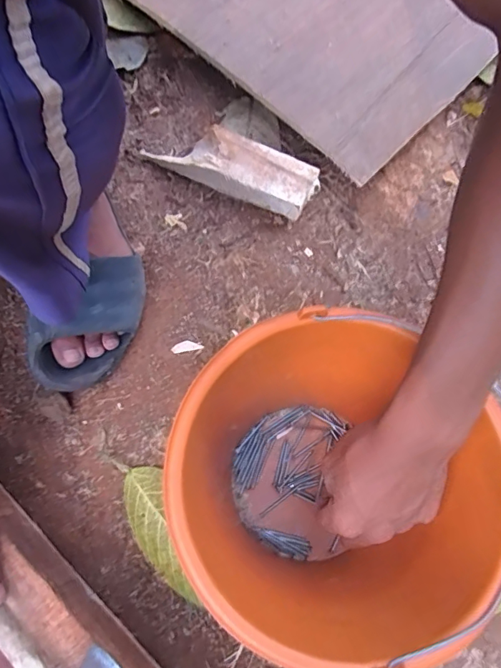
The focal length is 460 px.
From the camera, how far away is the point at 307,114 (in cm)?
56.5

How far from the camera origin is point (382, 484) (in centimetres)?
32.5

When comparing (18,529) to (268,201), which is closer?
(18,529)

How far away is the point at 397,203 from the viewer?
0.59m

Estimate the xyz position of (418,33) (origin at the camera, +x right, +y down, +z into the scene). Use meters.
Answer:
(0.209, -0.374, 0.622)

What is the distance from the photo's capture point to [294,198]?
54.6cm

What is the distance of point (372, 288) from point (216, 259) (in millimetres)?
186

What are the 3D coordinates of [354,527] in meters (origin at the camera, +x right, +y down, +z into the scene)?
(0.076, 0.142, 0.334)

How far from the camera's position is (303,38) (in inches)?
23.55

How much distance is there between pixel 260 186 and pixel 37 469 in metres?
0.40

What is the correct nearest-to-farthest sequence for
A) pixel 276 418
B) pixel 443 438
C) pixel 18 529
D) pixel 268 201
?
pixel 443 438 < pixel 18 529 < pixel 276 418 < pixel 268 201

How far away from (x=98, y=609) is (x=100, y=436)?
165mm

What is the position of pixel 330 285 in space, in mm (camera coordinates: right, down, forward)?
(94, -56, 555)

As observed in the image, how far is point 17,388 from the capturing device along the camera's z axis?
1.632 ft

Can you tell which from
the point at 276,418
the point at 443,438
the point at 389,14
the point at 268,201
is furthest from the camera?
the point at 389,14

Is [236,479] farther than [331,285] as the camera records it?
No

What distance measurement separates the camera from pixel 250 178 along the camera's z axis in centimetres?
54.7

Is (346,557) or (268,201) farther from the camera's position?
(268,201)

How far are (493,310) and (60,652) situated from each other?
1.330 feet

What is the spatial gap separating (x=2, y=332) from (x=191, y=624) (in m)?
0.37

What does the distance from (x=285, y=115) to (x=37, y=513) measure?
52.0cm

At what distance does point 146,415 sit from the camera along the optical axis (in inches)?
19.37

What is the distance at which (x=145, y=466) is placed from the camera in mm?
470
